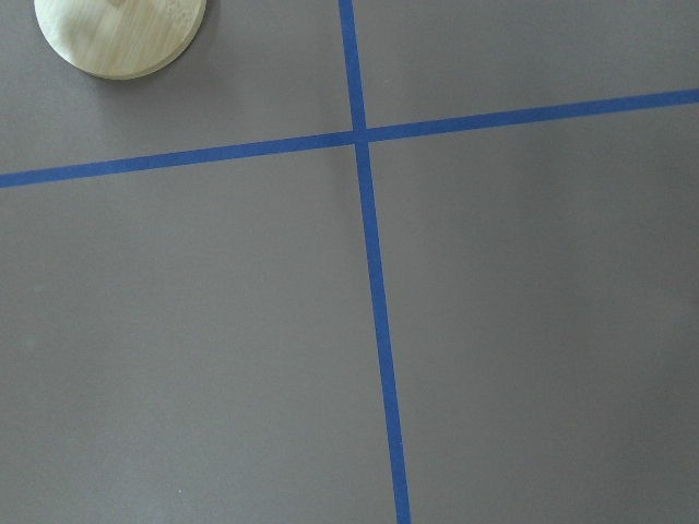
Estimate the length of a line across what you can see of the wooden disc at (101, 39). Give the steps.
Real size ≈ 10.8 cm
Endpoints: (46, 39), (192, 39)
Size in the image = 192 - 46 = 146 px
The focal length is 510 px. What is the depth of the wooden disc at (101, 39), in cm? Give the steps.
Depth = focal length * real size / size in the image = 510 * 10.8 / 146 = 37.7 cm
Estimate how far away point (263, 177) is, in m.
0.37
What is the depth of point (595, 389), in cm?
36.0
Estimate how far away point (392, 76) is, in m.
0.37
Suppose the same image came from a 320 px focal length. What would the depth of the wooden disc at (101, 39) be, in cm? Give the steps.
Depth = focal length * real size / size in the image = 320 * 10.8 / 146 = 23.7 cm
